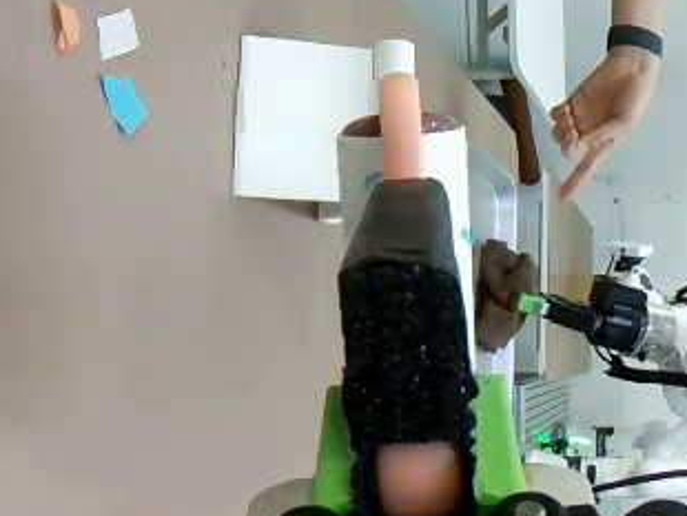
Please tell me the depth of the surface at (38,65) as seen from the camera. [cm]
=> The surface at (38,65) sits about 32.7 centimeters away.
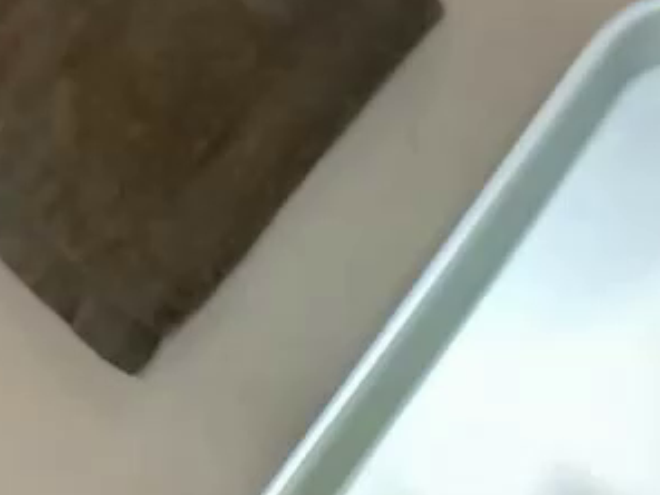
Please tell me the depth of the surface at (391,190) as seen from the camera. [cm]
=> The surface at (391,190) sits about 25.9 centimeters away.
